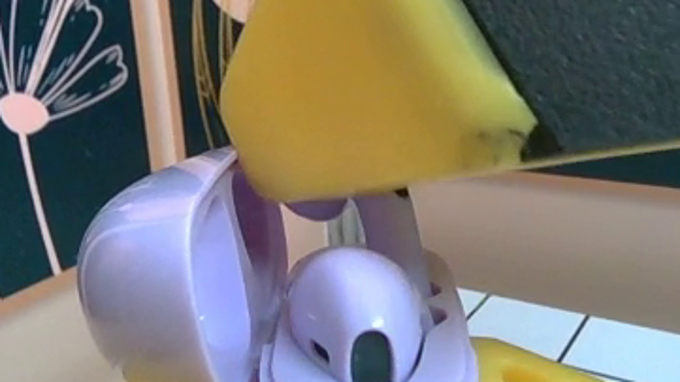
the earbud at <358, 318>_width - 1.3 cm.
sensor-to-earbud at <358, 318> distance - 6.5 cm.
